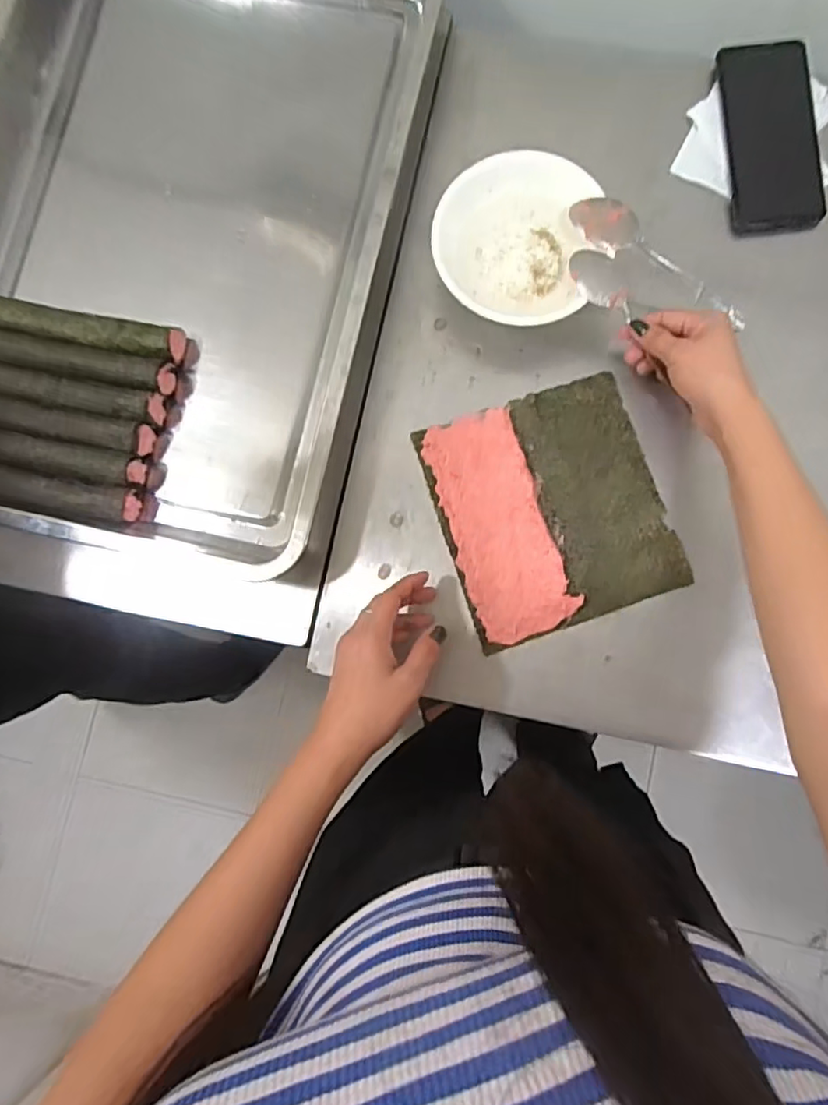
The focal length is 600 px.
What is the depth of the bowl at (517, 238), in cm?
51.3
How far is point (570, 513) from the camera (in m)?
0.497
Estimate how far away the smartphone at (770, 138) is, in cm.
52.8
